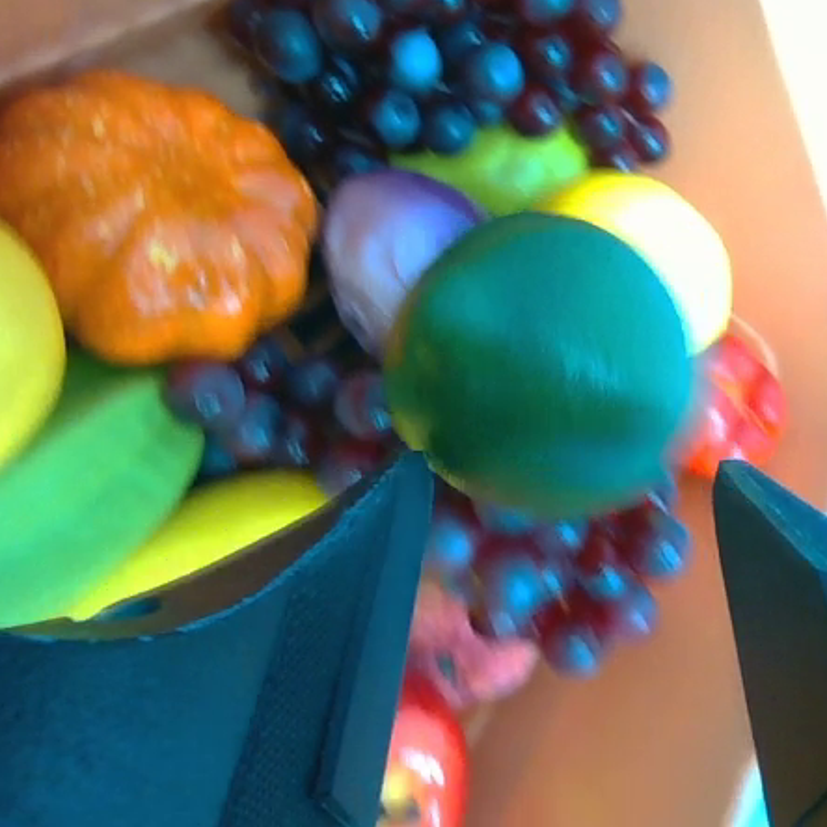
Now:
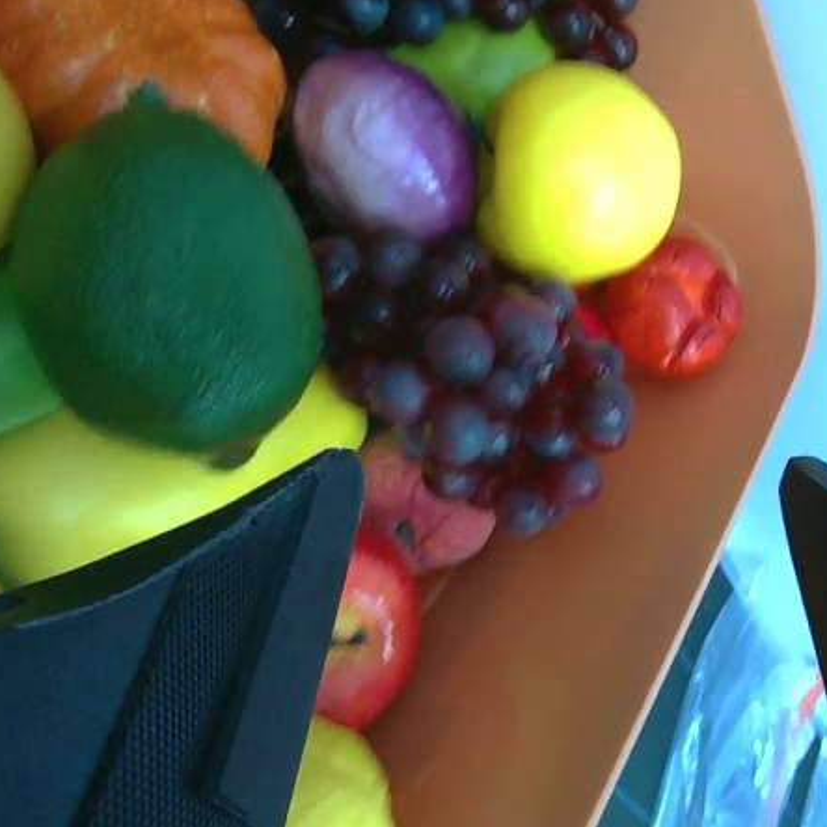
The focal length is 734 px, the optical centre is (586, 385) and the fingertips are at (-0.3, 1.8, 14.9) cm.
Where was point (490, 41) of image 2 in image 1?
[521, 147]
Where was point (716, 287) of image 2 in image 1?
[758, 385]
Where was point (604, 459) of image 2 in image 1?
[659, 595]
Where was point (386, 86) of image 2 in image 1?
[418, 207]
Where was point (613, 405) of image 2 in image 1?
[668, 542]
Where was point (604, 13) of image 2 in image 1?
[635, 111]
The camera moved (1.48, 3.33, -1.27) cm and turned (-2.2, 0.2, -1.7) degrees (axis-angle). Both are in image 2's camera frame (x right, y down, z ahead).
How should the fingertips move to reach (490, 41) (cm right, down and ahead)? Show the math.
Same point in image 1: (521, 147)
Lens distortion: small
With the camera's turn undone = (521, 147) rotated by (2.2, -0.2, 1.7) degrees = (525, 113)
Disparity in y = 113 - 41 = 72 px
Pixels from centre = 113 - 385 = -272 px
Depth = (focal length * move down - pixels from centre * move ahead) / disparity = (734 * 3.33 - (-272) * (-1.27)) / 72 = (2444.22 - 345.44) / 72 = 2098.78 / 72 = 29.1 cm
Right of the camera = (x - centre x) * depth / focal length = (490 - 586) * 29.1 / 734 = -3.8 cm
Down from the camera = (y - centre y) * depth / focal length = (41 - 385) * 29.1 / 734 = -13.6 cm
From the fingertips = (right, down, depth) - fingertips = (-3.8, -13.6, 29.1) - (-0.3, 1.8, 14.9) = (-3.5, -15.4, 14.2) cm
Is that point where the fingertips would close? no
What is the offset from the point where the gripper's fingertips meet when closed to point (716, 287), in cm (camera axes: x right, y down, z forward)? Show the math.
Same point in image 1: (758, 385)
Lens distortion: small
With the camera's turn undone = (758, 385) rotated by (2.2, -0.2, 1.7) degrees = (756, 362)
Disparity in y = 362 - 287 = 75 px
Pixels from centre = 362 - 385 = -23 px
Depth = (focal length * move down - pixels from centre * move ahead) / disparity = (734 * 3.33 - (-23) * (-1.27)) / 75 = (2444.22 - 29.21) / 75 = 2415.01 / 75 = 32.2 cm
Right of the camera = (x - centre x) * depth / focal length = (716 - 586) * 32.2 / 734 = 5.7 cm
Down from the camera = (y - centre y) * depth / focal length = (287 - 385) * 32.2 / 734 = -4.3 cm
From the fingertips = (right, down, depth) - fingertips = (5.7, -4.3, 32.2) - (-0.3, 1.8, 14.9) = (6.0, -6.1, 17.3) cm
Is that point where the fingertips would close? no
